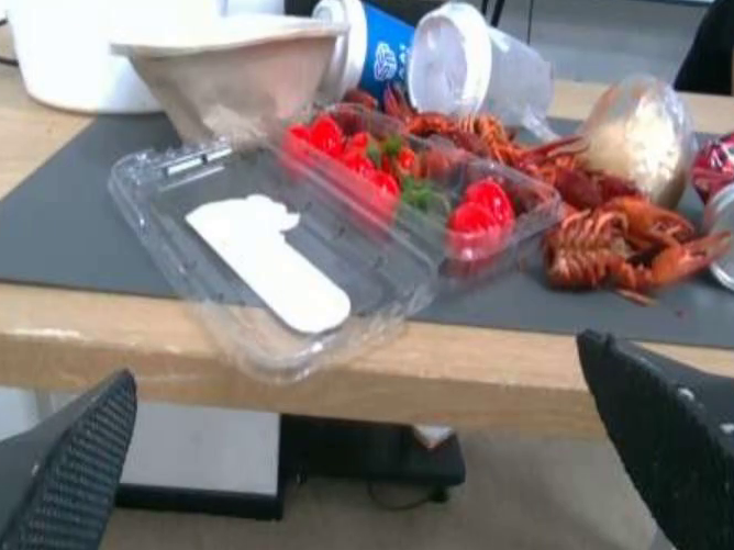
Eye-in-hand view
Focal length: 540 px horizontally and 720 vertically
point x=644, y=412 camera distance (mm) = 100
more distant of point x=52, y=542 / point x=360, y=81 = point x=360, y=81
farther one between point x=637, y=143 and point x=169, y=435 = point x=169, y=435
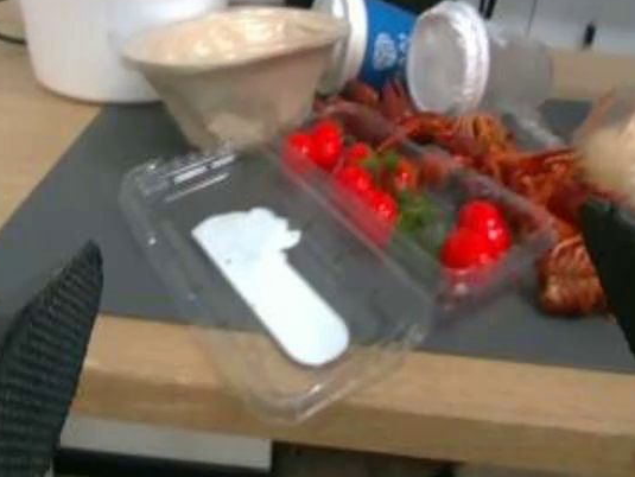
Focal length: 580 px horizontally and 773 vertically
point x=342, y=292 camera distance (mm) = 309
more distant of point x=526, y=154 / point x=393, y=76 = point x=393, y=76
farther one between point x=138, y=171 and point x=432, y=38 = point x=432, y=38
